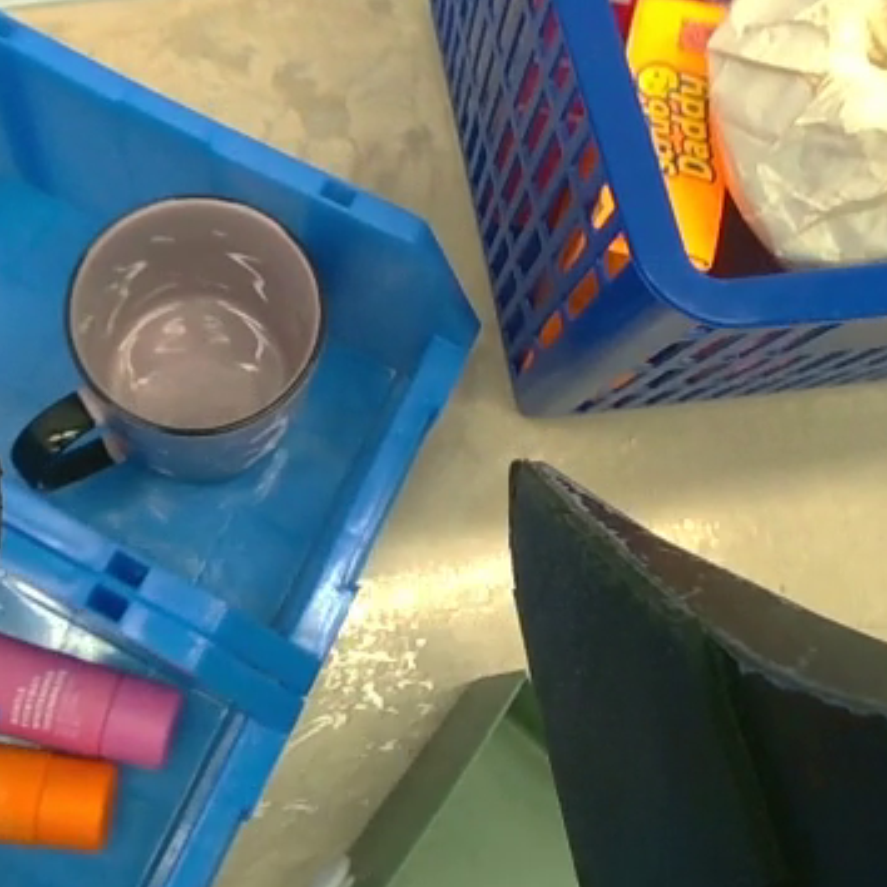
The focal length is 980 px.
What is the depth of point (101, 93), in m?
0.339
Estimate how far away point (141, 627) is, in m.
0.274
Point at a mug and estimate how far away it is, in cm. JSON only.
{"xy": [196, 321], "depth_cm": 40.6}
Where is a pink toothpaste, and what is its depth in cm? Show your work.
Location: (33, 695)
Edge pixels: (58, 751), (80, 663)
Size in pixels = √((80 - 58)² + (751 - 663)²) = 91 px
Real size ≈ 3.0 cm
Depth = focal length × real size / size in pixels = 980 × 3.0 / 91 = 32.3 cm
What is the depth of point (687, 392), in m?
0.388
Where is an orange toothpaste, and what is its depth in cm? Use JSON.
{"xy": [1, 795], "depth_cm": 32.7}
